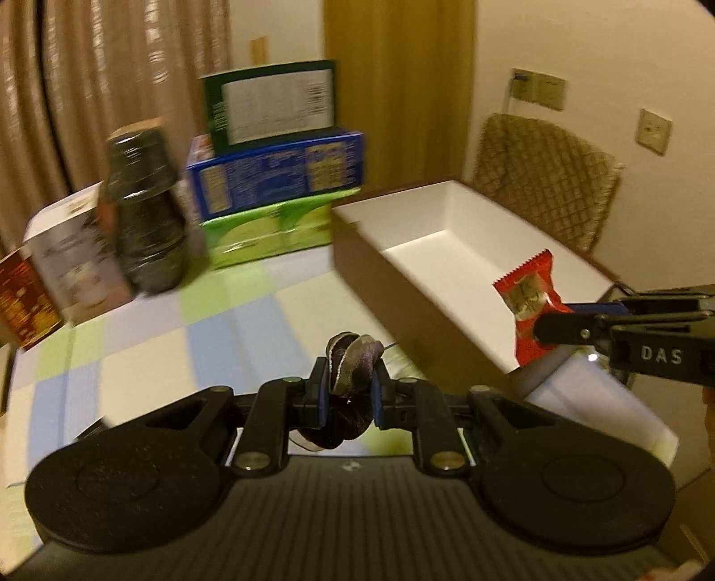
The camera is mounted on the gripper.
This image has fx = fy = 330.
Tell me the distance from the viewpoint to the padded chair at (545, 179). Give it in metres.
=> 0.712
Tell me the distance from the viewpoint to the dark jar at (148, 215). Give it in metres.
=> 0.412
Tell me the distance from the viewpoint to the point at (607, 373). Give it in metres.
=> 0.345
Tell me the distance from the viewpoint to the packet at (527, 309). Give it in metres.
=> 0.202
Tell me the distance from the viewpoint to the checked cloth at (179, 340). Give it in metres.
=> 0.414
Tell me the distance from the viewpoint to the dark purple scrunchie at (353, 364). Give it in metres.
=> 0.132
